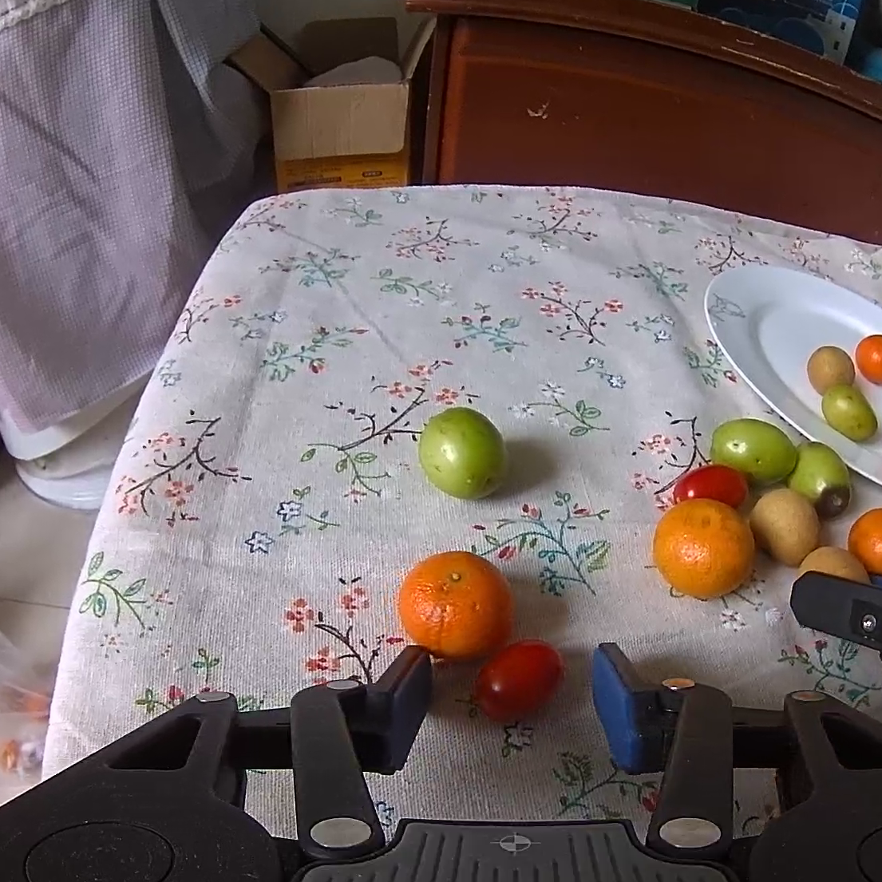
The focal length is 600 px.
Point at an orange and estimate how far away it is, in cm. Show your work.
Location: (456, 599)
Edge pixels: (397, 605), (512, 605)
Apparent size = 512 - 397 = 115 px
Real size ~ 3.2 cm
Depth = focal length * real size / apparent size = 600 * 3.2 / 115 = 16.7 cm
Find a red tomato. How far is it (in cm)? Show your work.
Location: (522, 679)
Edge pixels: (481, 710), (556, 650)
Apparent size = sqrt((556 - 481)**2 + (710 - 650)**2) = 96 px
Real size ~ 2.6 cm
Depth = focal length * real size / apparent size = 600 * 2.6 / 96 = 16.2 cm
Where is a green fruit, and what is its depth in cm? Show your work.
Location: (460, 444)
Edge pixels: (461, 408), (461, 498)
Apparent size = 498 - 408 = 90 px
Real size ~ 3.1 cm
Depth = focal length * real size / apparent size = 600 * 3.1 / 90 = 20.7 cm
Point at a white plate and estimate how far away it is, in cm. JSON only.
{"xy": [765, 315], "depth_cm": 32.1}
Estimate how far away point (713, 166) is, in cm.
38.0
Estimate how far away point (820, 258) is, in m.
0.42
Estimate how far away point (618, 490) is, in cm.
22.8
